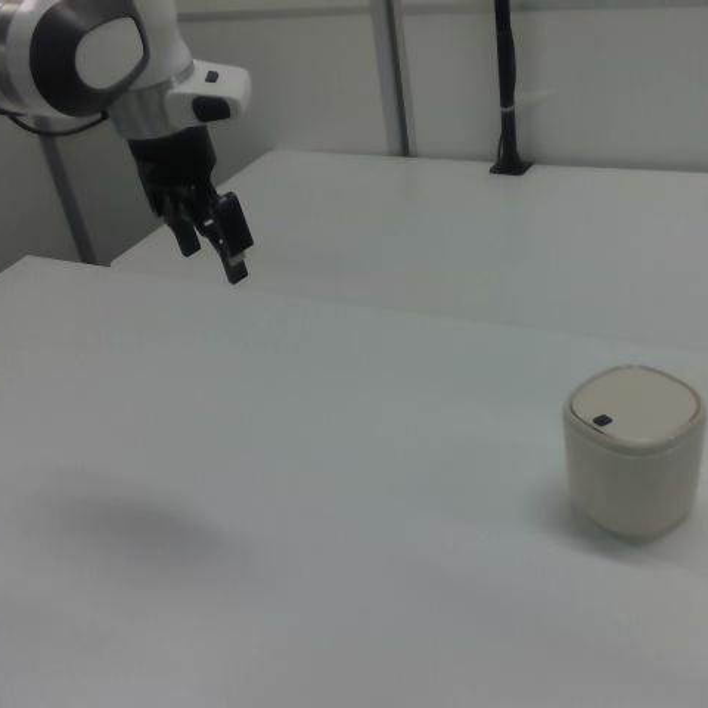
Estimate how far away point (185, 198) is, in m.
0.877
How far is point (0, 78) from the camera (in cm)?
69.7
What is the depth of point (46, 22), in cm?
67.1
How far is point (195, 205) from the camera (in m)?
0.872
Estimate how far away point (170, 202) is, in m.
0.895
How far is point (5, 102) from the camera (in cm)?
72.0
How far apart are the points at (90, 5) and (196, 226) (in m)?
0.242
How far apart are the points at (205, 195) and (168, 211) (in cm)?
7.1
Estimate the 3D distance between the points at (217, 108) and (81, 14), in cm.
14.9
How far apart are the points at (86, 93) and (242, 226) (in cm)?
21.0
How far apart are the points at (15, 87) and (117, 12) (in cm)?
9.9
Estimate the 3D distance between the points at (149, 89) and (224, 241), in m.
0.157
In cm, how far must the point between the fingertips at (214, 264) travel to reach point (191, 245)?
4.2
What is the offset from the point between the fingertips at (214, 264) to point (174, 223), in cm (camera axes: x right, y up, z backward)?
-4.1, 4.3, 0.8
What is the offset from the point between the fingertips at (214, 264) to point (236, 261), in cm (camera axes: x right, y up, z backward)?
3.2, -0.2, 5.1
